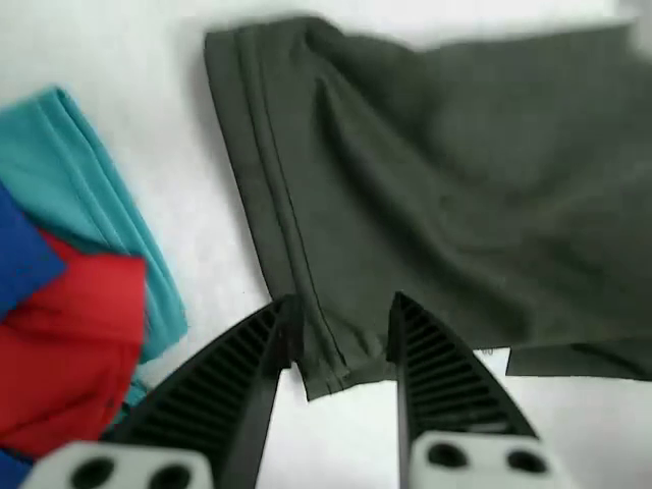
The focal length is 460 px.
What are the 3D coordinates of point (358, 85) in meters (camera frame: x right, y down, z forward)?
(0.013, -0.062, 0.180)

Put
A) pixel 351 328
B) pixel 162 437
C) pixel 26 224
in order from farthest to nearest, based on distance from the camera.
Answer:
pixel 351 328
pixel 26 224
pixel 162 437

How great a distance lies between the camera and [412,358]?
0.331ft

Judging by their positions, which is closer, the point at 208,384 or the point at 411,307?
the point at 208,384

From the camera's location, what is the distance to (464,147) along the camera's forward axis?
185 millimetres

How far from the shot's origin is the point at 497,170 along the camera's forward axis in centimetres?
19.0

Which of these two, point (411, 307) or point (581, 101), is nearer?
point (411, 307)

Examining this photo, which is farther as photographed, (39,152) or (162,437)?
(39,152)

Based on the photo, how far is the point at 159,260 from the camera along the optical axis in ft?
0.659

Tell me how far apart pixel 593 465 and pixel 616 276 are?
111 mm

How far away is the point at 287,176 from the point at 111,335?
95mm

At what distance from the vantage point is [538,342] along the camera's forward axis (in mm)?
214

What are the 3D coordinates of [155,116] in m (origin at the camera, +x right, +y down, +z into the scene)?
(-0.068, -0.051, 0.183)

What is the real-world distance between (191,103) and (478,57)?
112 mm

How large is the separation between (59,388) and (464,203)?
0.581 feet

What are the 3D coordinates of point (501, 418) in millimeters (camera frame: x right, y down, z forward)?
(32, 31, 83)

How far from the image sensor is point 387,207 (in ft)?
0.629

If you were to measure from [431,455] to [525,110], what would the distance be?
0.152 meters

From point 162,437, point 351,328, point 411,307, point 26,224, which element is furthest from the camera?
point 351,328

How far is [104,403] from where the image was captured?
0.603ft

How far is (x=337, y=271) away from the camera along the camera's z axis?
205mm

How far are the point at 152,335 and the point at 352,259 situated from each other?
9.7 centimetres

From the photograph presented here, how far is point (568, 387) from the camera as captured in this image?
0.749 feet
